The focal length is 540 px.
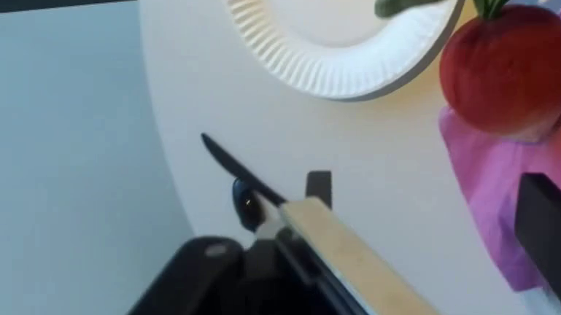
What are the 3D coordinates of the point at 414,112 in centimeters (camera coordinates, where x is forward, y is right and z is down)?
(42.0, 10.8, -3.6)

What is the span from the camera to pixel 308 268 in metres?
0.109

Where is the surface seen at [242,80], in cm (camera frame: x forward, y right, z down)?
(52.9, -3.7, -7.6)

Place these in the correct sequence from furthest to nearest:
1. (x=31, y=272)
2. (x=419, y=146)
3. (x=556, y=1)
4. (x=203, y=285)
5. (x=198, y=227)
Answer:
(x=31, y=272) → (x=198, y=227) → (x=419, y=146) → (x=556, y=1) → (x=203, y=285)

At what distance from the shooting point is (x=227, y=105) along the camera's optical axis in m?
0.554

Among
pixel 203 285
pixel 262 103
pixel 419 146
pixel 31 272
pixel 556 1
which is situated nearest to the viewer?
pixel 203 285

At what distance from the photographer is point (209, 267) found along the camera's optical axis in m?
0.109

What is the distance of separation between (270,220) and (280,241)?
0.446 meters

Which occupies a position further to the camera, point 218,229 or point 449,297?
point 218,229

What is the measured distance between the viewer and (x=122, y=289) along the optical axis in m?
0.926

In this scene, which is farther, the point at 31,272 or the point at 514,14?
the point at 31,272

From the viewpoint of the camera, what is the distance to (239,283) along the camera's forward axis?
111mm

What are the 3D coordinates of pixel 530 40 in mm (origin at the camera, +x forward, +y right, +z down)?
(262, 128, -60)

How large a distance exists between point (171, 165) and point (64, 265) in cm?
38.9

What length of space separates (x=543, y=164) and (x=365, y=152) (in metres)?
0.172

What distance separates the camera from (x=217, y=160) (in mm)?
591

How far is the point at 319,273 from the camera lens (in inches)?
4.06

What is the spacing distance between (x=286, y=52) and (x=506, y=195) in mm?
228

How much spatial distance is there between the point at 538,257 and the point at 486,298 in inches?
12.15

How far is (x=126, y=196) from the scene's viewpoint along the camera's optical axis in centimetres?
105.0

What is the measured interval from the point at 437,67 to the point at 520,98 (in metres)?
0.135

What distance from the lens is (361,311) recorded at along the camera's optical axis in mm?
89

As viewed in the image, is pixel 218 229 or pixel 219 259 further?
pixel 218 229
